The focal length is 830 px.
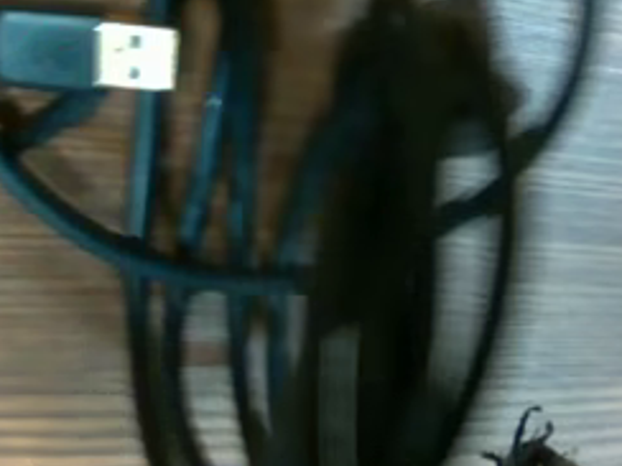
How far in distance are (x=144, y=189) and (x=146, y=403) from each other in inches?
2.14

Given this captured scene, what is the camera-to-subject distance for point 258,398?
20.8 cm

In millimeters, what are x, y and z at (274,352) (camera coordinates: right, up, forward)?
(-10, -29, 204)

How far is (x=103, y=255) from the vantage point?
0.546 feet

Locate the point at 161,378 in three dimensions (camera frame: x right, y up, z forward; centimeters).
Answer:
(-3.5, -3.4, 19.3)

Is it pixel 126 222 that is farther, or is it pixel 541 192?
pixel 541 192

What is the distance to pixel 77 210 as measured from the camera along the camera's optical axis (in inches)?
6.44

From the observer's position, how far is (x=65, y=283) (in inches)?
6.77

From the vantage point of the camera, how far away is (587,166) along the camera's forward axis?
0.221 meters

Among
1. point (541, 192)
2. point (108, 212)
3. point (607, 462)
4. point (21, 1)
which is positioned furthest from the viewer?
point (607, 462)

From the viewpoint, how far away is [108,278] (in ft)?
0.577

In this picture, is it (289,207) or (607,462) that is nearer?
(289,207)

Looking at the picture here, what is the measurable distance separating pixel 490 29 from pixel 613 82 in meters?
0.042

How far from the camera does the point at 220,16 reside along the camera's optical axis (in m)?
0.162

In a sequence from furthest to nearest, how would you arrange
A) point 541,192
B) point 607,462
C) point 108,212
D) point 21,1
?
1. point 607,462
2. point 541,192
3. point 108,212
4. point 21,1

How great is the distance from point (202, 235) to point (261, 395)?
4.9 cm

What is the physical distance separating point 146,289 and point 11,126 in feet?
0.156

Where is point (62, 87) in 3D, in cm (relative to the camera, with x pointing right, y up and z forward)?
(-4.4, 2.6, 14.2)

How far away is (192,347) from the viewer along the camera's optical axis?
0.632 feet

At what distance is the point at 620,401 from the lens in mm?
270

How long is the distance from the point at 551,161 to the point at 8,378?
0.463 feet

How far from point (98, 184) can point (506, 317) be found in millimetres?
121

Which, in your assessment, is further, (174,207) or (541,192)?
(541,192)
